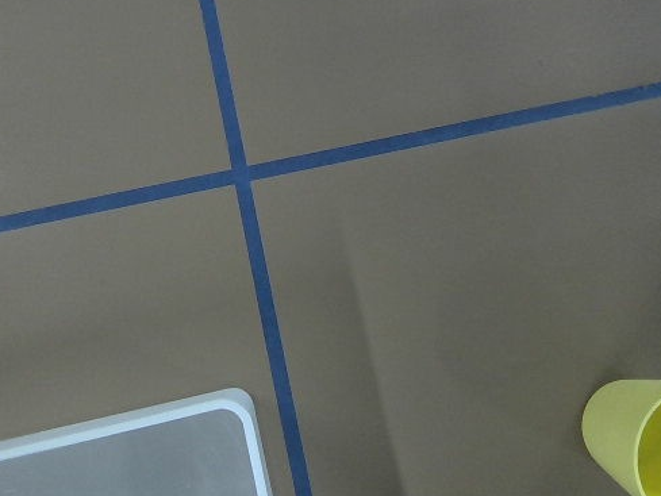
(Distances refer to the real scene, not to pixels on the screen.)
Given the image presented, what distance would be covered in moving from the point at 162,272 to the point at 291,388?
0.355 ft

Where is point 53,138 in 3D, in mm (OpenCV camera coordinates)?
(-178, -70, 393)

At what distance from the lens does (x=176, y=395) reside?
387 mm

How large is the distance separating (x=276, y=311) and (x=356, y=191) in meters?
0.09

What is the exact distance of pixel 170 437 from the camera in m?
0.38

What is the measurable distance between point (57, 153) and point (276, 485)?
25.0 centimetres

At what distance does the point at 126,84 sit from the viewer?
1.303ft

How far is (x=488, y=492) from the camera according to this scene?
0.39 m

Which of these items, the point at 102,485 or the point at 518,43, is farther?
the point at 518,43

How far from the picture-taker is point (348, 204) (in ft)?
1.31

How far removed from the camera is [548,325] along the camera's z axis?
0.40 meters

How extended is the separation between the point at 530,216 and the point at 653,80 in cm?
12.2

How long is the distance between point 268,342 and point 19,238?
17.1 cm

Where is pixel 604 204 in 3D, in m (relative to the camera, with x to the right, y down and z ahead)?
(0.174, -0.028, 0.409)

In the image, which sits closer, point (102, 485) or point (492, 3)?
point (102, 485)

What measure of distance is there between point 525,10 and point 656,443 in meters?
0.28

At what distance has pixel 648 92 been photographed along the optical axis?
1.362 ft

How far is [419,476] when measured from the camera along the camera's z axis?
393mm

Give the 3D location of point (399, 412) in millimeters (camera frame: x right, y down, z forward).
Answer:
(42, 101, 394)

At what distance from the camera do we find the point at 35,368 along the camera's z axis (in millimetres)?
384
